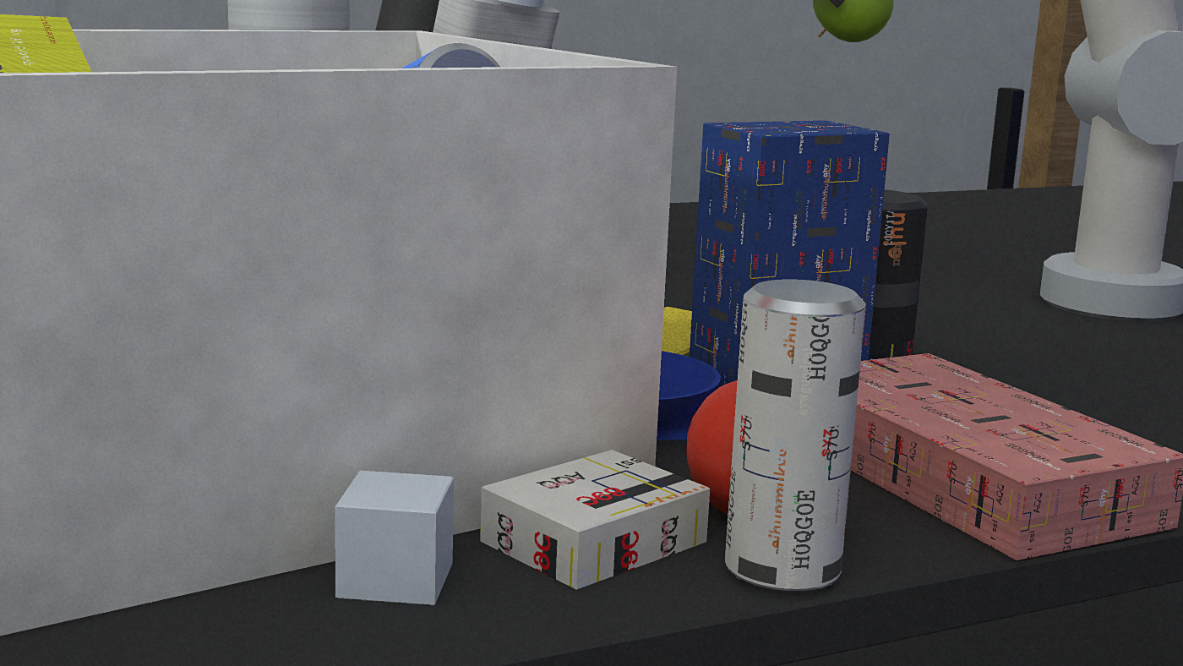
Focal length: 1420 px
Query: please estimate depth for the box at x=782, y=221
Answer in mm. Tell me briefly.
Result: Maybe 844 millimeters.
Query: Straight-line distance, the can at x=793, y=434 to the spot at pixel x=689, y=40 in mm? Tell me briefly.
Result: Estimated: 3709 millimeters.
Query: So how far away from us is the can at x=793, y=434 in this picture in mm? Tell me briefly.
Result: 611 millimeters.
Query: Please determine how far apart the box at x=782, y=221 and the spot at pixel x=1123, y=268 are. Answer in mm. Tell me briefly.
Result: Approximately 464 millimeters.
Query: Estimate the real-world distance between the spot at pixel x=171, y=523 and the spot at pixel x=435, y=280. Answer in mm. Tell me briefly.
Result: Looks like 155 millimeters.
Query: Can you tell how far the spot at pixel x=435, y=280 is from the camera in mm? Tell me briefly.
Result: Approximately 643 millimeters.
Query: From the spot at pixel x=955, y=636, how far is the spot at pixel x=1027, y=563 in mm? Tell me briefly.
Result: approx 1481 millimeters
